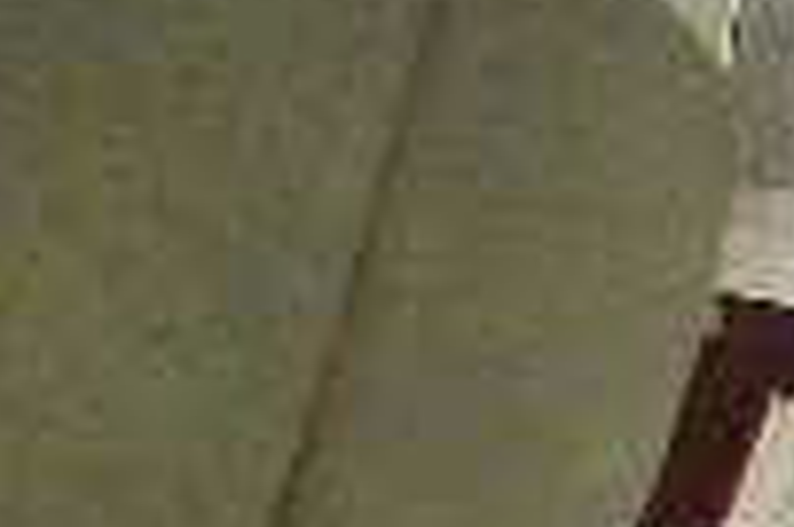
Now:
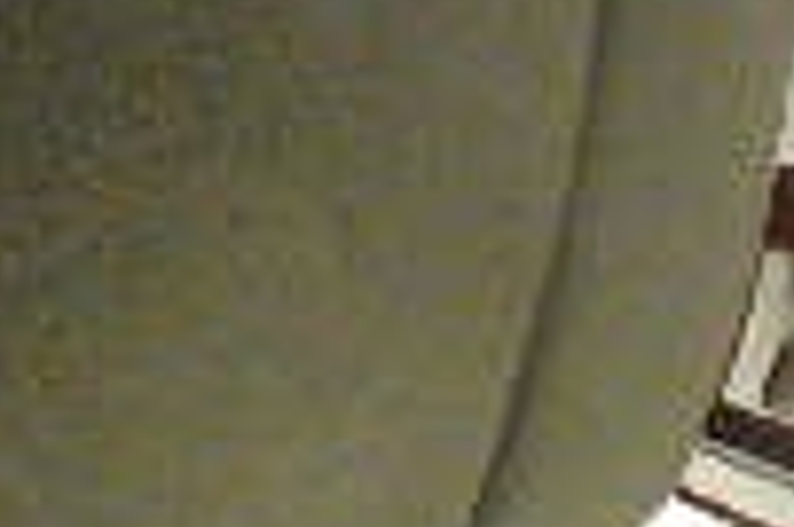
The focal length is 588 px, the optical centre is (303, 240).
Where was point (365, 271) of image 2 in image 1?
[140, 295]
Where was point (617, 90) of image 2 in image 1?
[413, 203]
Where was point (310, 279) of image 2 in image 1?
[97, 291]
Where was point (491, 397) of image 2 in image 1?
[271, 422]
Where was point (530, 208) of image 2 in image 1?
[304, 282]
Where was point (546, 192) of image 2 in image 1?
[323, 273]
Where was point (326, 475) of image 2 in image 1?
[109, 429]
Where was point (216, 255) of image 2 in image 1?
[36, 263]
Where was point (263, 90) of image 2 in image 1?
[72, 179]
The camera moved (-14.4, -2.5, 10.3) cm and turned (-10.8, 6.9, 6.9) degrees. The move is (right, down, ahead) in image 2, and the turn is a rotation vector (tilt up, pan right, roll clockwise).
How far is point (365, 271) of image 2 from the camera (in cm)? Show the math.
Match in image 1: (140, 295)
Lens distortion: small
Corrected for the turn = (140, 295) rotated by (10.8, -6.9, -6.9) degrees = (63, 208)
Disparity in x = 63 − 365 = -302 px
Pixels from centre = 63 − 303 = -240 px
Depth = (focal length × move right − pixels from centre × move ahead) ÷ disparity = (588 × (-14.4) − (-240) × 10.3) ÷ (-302) = (-8467.2 − (-2472)) ÷ (-302) = -5995.2 ÷ (-302) = 19.9 cm
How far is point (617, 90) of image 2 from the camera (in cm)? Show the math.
Match in image 1: (413, 203)
Lens distortion: too large to triangulate
Estimated depth ≈ 27.8 cm
